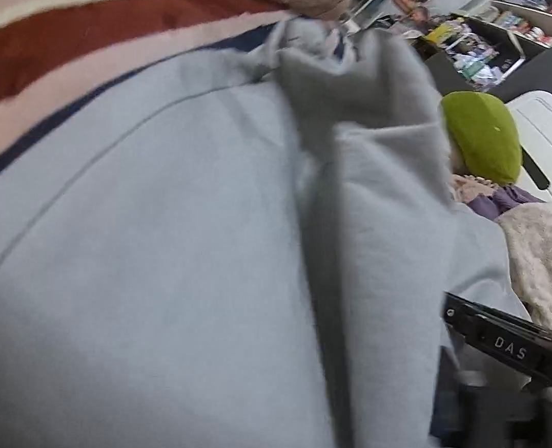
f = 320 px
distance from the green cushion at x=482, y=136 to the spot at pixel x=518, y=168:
15.1 cm.
